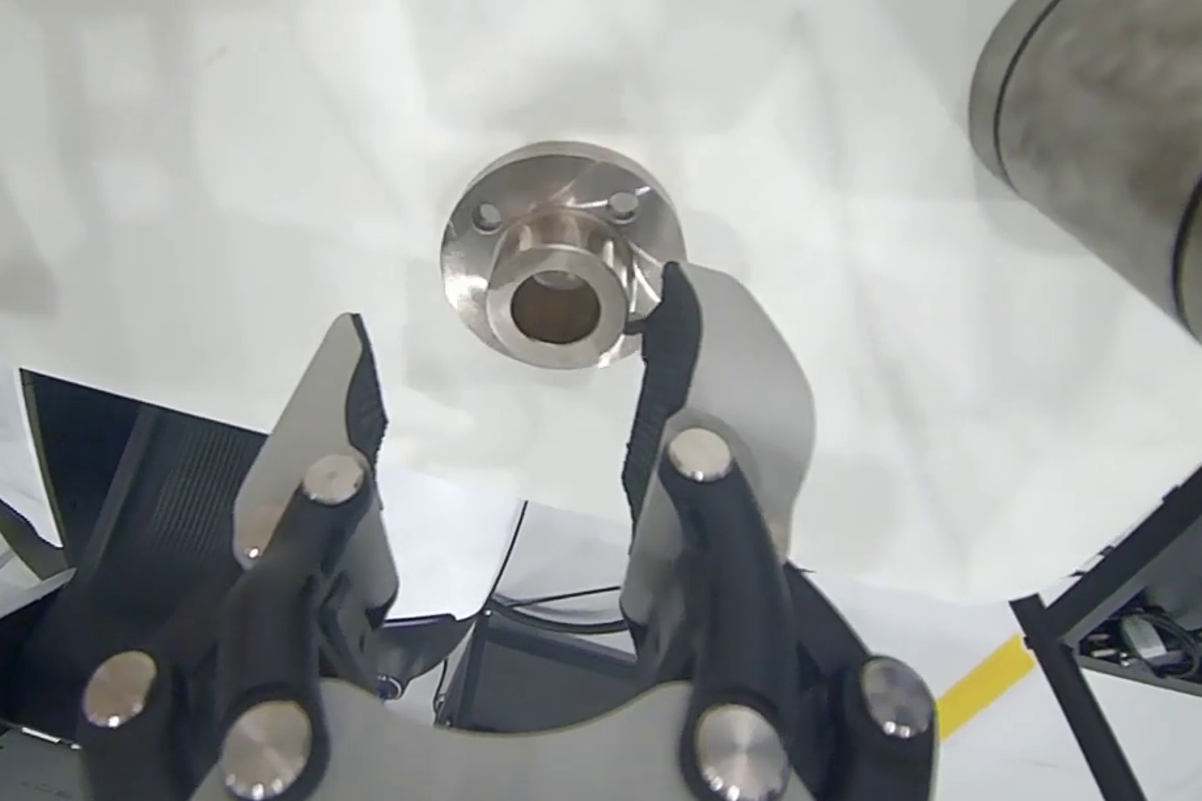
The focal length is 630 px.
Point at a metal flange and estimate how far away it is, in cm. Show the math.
Location: (551, 231)
Edges: (501, 352), (615, 153)
Size in pixels = sqrt((615 - 501)^2 + (352 - 153)^2) = 229 px
True size ≈ 4.7 cm
Distance = focal length * true size / size in pixels = 630 * 4.7 / 229 = 12.9 cm
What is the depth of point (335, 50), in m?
0.129
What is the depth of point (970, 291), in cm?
13.7
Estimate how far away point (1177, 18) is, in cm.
7.3
